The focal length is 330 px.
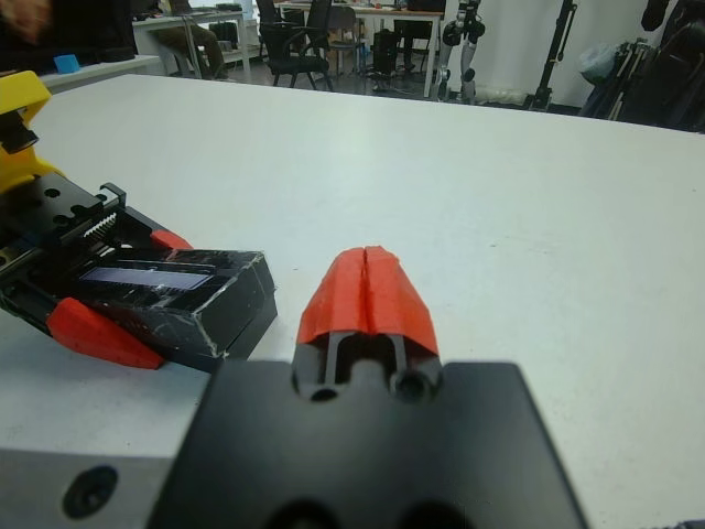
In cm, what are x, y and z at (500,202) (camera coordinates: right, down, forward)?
(12.5, -7.6, 29.8)

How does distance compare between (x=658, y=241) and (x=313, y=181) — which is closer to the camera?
(x=658, y=241)

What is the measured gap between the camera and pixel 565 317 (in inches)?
7.58

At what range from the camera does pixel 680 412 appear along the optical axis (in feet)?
0.49

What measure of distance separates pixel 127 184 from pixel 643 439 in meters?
0.44

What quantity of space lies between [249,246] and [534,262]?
20.8cm

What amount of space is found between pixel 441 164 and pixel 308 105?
1.009ft

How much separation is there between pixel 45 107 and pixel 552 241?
850 millimetres

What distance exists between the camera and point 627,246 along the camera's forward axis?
0.808 ft

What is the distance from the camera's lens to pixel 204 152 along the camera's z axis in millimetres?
394

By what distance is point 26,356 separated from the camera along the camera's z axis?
6.82 inches

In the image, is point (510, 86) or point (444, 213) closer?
point (444, 213)

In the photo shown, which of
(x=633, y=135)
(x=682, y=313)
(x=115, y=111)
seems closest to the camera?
(x=682, y=313)

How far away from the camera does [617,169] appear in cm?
35.3

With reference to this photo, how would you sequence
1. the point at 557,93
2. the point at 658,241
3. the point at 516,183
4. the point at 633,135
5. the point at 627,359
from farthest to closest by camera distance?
the point at 557,93
the point at 633,135
the point at 516,183
the point at 658,241
the point at 627,359

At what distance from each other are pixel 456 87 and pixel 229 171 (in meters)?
2.77

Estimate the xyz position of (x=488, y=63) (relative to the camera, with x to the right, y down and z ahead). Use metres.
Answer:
(0.983, -1.742, 2.564)

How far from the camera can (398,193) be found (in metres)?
0.31

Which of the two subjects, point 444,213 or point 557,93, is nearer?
point 444,213

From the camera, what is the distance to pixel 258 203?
0.980ft

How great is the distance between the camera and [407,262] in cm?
23.2

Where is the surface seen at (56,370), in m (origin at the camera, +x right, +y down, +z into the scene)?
(-0.159, 0.044, 0.167)

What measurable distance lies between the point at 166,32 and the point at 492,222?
127.67 inches
